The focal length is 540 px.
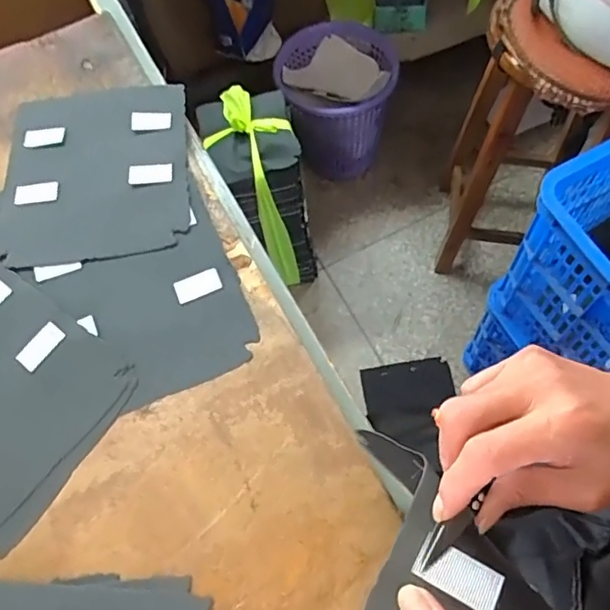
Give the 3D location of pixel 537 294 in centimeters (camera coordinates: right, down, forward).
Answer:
(34.2, -1.6, 77.6)

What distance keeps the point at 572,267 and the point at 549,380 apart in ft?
1.640

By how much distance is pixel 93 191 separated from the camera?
20.08 inches

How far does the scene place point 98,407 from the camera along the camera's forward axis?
1.371ft

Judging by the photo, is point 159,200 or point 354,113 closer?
point 159,200

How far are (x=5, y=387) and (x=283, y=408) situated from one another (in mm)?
214

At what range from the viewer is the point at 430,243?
1.353 m

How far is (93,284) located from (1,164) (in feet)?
0.594

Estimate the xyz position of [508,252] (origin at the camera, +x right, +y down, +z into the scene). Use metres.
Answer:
(0.491, -0.125, 1.276)

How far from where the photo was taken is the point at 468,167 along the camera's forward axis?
54.37 inches

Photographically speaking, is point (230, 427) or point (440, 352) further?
point (440, 352)

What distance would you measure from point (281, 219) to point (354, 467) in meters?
0.767

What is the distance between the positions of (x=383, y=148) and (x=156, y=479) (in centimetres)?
121.1

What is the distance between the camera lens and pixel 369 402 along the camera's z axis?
46.62 inches

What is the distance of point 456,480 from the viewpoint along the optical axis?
0.228m

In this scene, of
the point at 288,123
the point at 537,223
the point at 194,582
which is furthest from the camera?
the point at 288,123

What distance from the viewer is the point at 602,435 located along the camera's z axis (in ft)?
0.712

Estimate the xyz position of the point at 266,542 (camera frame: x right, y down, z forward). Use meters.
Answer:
(-0.026, 0.161, 0.365)

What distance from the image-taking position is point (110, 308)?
17.80 inches

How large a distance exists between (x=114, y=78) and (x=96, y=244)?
0.711 feet

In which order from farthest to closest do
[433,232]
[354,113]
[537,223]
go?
1. [433,232]
2. [354,113]
3. [537,223]

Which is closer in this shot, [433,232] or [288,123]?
[288,123]

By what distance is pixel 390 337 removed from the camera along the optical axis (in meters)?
1.252
